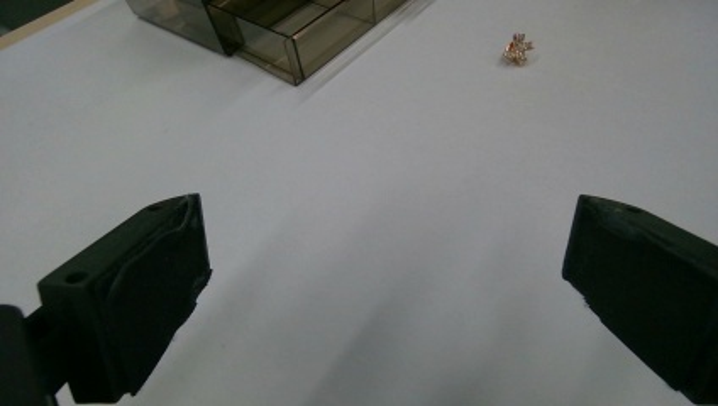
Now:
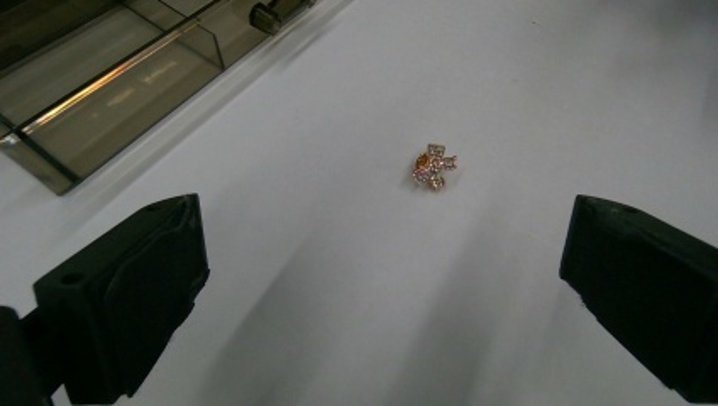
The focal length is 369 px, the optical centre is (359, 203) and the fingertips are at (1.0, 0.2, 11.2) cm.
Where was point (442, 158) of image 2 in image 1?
[523, 43]
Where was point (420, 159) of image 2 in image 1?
[509, 46]
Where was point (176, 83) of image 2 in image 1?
[346, 34]
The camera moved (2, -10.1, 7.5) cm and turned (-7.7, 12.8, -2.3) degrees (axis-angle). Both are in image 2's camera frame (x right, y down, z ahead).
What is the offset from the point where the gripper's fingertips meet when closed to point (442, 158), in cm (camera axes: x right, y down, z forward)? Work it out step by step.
Same point in image 1: (523, 43)
Lens distortion: small
Corrected for the turn = (523, 43) rotated by (7.7, -12.8, 2.3) degrees = (446, 0)
Disparity in y = 0 - 158 = -158 px
Pixels from centre = 0 - 203 = -203 px
Depth = (focal length · move down - pixels from centre · move ahead) / disparity = (369 · (-10.1) - (-203) · 7.5) / (-158) = (-3726.9 - (-1522.5)) / (-158) = -2204.4 / (-158) = 14.0 cm
Right of the camera = (x - centre x) · depth / focal length = (442 - 359) · 14.0 / 369 = 3.1 cm
Down from the camera = (y - centre y) · depth / focal length = (158 - 203) · 14.0 / 369 = -1.7 cm
Offset = (right, down, depth) - fingertips = (3.1, -1.7, 14.0) - (1.0, 0.2, 11.2) = (2.1, -1.9, 2.8) cm
If I closed now, would that point be between the fingertips? no
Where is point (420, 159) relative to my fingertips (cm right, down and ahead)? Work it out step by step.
Same point in image 1: (509, 46)
Lens distortion: small
Corrected for the turn = (509, 46) rotated by (7.7, -12.8, 2.3) degrees = (433, 1)
Disparity in y = 1 - 159 = -158 px
Pixels from centre = 1 - 203 = -202 px
Depth = (focal length · move down - pixels from centre · move ahead) / disparity = (369 · (-10.1) - (-202) · 7.5) / (-158) = (-3726.9 - (-1515)) / (-158) = -2211.9 / (-158) = 14.0 cm
Right of the camera = (x - centre x) · depth / focal length = (420 - 359) · 14.0 / 369 = 2.3 cm
Down from the camera = (y - centre y) · depth / focal length = (159 - 203) · 14.0 / 369 = -1.7 cm
Offset = (right, down, depth) - fingertips = (2.3, -1.7, 14.0) - (1.0, 0.2, 11.2) = (1.3, -1.9, 2.8) cm
If I closed now, would that point be between the fingertips? no
